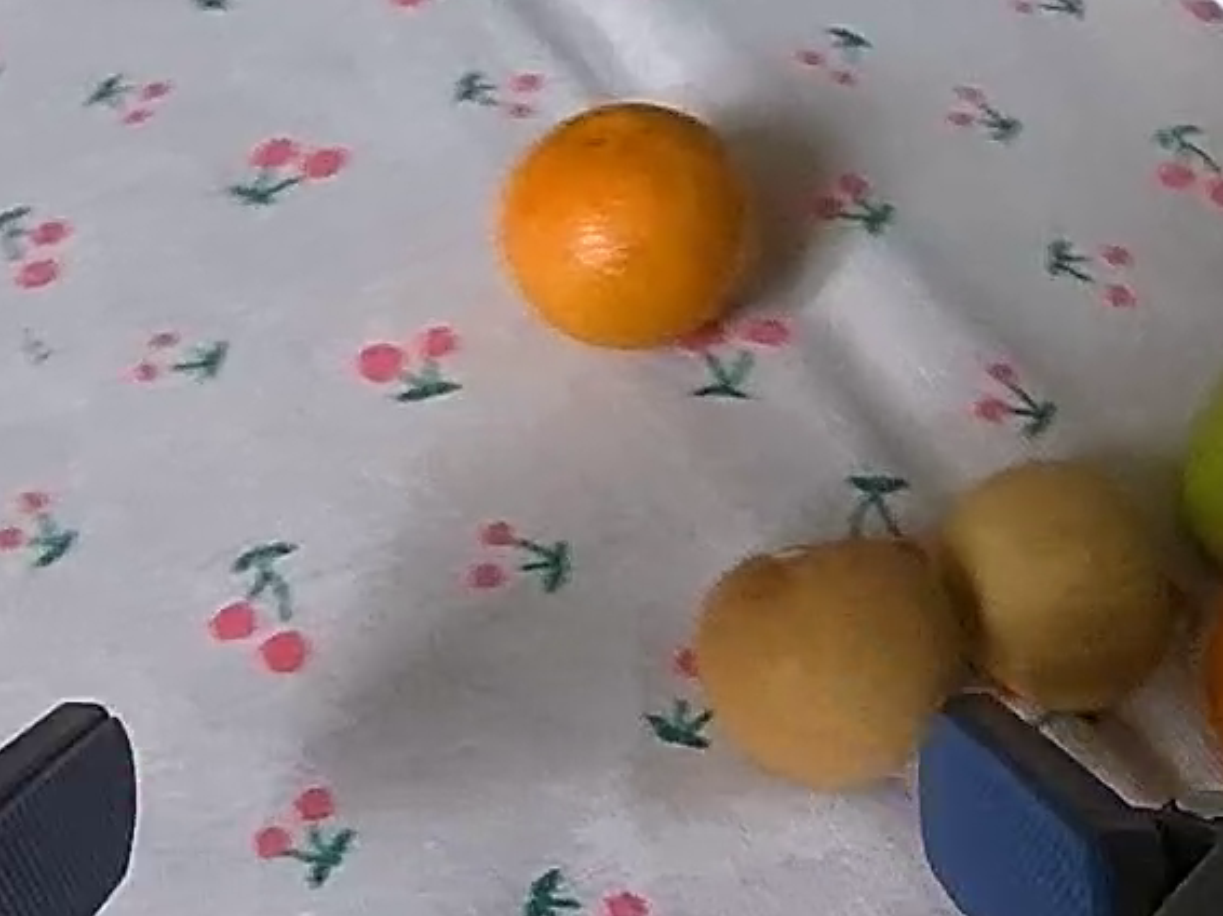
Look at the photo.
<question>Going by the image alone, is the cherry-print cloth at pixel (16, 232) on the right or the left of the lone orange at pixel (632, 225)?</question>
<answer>left</answer>
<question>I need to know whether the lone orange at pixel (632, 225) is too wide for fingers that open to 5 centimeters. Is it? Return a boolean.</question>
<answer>false</answer>
